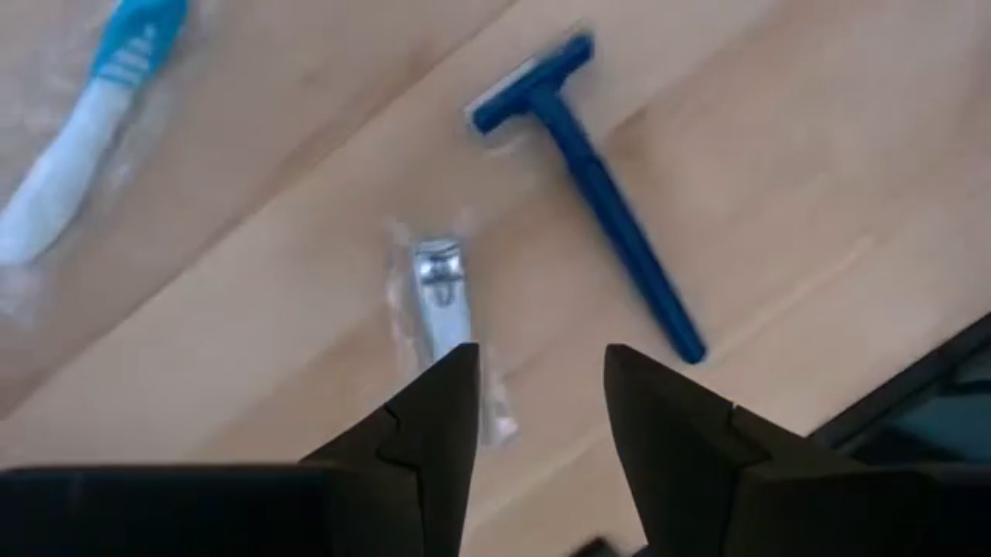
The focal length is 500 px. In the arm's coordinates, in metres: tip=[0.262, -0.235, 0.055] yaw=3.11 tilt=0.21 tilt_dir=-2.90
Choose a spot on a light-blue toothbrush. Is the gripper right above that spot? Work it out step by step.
Light-blue toothbrush: at (67, 180)
Going straight down, the gripper lands at: (491, 286)
Offset right in the image ≈ -0.118 m
Offset up in the image ≈ 0.038 m
Image right, in the arm's axes = (cos(yaw), sin(yaw)) = (cos(3.11), sin(3.11)) = (-1.000, 0.032)
Image up, in the arm's axes = (-sin(yaw), cos(yaw)) = (-0.032, -1.000)
Move = offset right * image right + offset up * image up = -0.118 * (-1.000, 0.032) + 0.038 * (-0.032, -1.000) = (0.117, -0.042) m
Target = tip + move = (0.262, -0.235) + (0.117, -0.042) = (0.379, -0.277) m
Length of the move = sqrt(0.117^2 + (-0.042)^2) = 0.124 m
Lined up (within 0.02 m)? 0.124 >= 0.02, so no
